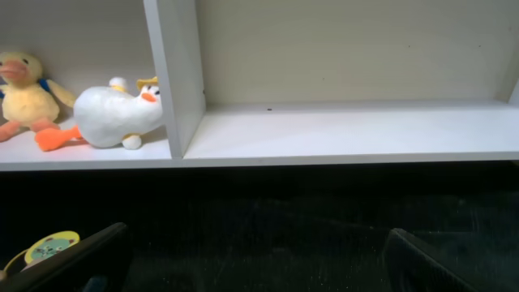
Switching this landscape shot to portrait by rotating it 90 degrees to the left, is the white plush duck seen at <116, 117> above or below the yellow plush duck seen at <29, 105>?
[A] above
[B] below
A
Turned upside down by a half turn, would the image show the white plush duck seen at <116, 117> in its right half?
[A] no
[B] yes
B
